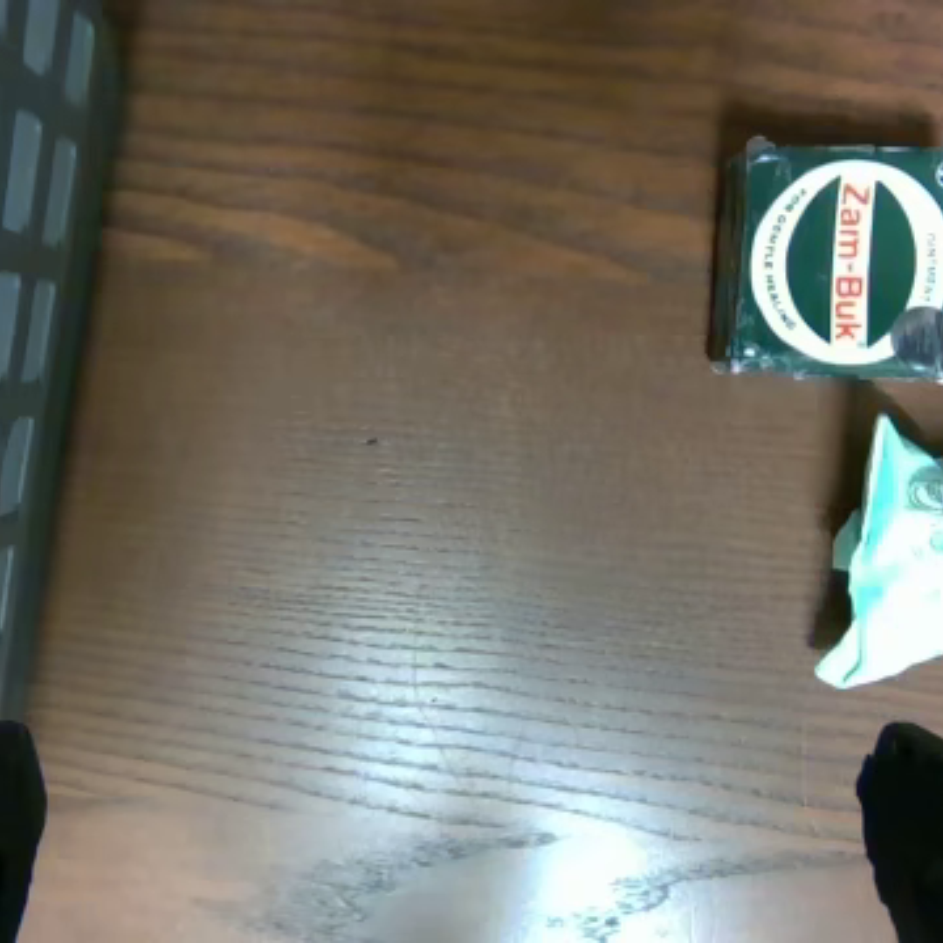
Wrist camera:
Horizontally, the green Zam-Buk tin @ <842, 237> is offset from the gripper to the right.
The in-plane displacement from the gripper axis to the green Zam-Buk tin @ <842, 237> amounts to 4.3 inches right and 1.1 inches up.
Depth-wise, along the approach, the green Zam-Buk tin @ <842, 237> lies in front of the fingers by 6.6 inches.
